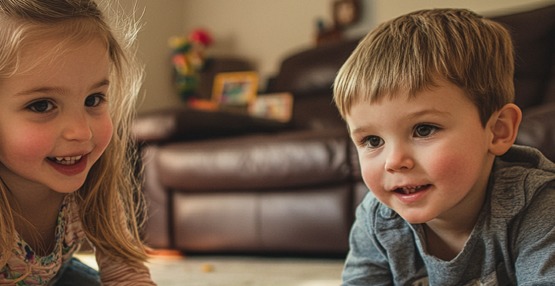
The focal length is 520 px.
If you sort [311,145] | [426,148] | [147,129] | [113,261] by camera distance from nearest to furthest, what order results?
[426,148] → [113,261] → [311,145] → [147,129]

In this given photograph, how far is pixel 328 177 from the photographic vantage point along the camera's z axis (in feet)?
5.44

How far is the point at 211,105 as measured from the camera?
11.0 ft

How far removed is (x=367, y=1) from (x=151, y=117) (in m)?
1.64

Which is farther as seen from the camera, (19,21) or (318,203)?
(318,203)

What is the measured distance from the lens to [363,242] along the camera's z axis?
2.56 feet

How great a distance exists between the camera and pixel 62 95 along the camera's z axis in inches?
26.5

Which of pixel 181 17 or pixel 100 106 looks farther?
pixel 181 17

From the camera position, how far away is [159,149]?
1998 mm

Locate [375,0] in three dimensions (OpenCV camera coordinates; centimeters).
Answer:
(57, -83, 303)

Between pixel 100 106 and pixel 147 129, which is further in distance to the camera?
pixel 147 129

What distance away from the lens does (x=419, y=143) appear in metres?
0.64

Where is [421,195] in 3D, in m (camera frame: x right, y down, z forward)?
(0.18, 0.06, 0.65)

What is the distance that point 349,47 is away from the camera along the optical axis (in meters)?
2.56

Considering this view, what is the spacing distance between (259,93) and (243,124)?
2.89 ft

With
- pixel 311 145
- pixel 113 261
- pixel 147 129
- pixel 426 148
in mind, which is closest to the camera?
pixel 426 148

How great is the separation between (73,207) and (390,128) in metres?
0.51

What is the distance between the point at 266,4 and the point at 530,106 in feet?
7.03

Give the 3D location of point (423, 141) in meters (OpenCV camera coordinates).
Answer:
(0.18, 0.00, 0.64)

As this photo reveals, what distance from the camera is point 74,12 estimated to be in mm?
718

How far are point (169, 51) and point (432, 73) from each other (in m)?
3.65

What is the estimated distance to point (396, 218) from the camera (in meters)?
0.74

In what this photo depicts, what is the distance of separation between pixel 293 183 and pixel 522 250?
1108 millimetres
